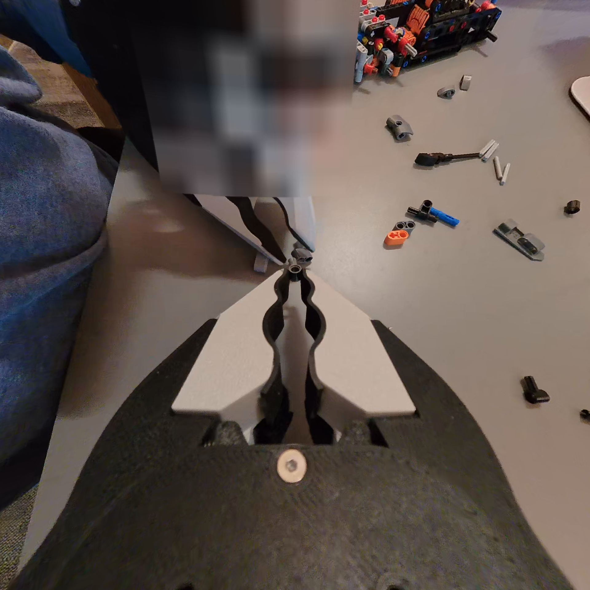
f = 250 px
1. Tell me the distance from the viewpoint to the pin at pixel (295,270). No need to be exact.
Around 14 centimetres.
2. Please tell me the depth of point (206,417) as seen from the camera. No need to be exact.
I'd estimate 6 centimetres.
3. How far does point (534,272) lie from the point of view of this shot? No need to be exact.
Looks like 18 centimetres.
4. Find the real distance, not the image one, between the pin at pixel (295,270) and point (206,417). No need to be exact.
About 9 centimetres.
